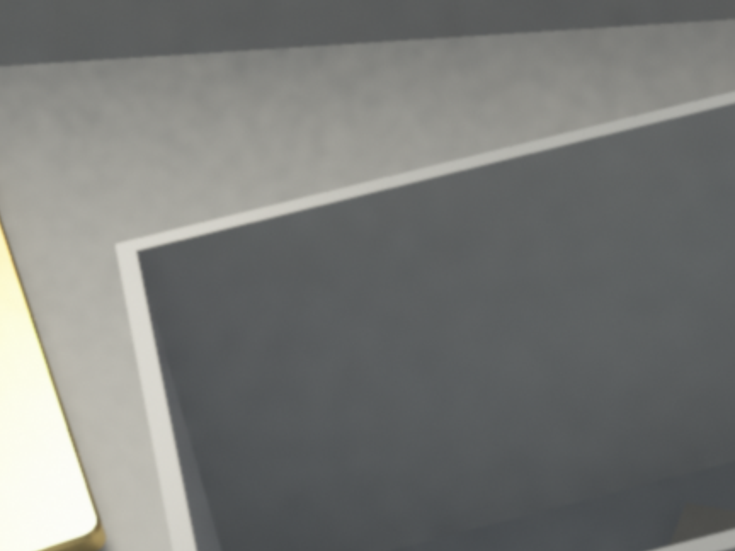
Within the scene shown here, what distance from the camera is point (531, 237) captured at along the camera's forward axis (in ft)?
2.428

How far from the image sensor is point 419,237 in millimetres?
730

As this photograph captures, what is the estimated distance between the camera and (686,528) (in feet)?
2.600

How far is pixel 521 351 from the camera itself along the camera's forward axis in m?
0.770

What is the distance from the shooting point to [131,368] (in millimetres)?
931

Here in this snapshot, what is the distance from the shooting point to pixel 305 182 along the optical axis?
1.017 meters

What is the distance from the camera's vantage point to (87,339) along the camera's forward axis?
3.120 feet

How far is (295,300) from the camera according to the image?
2.414ft

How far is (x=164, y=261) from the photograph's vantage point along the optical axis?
715mm
